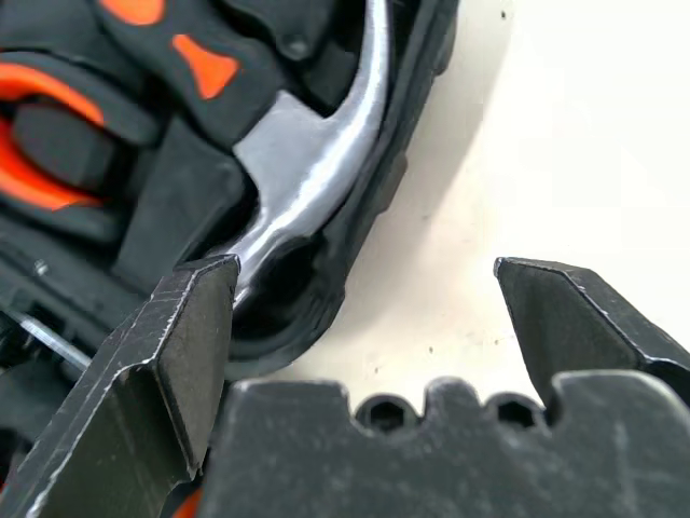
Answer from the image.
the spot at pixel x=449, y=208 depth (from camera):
13.7 cm.
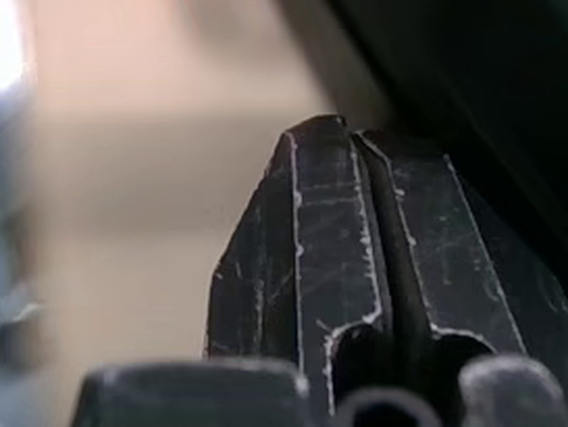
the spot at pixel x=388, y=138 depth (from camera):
8.0 cm.
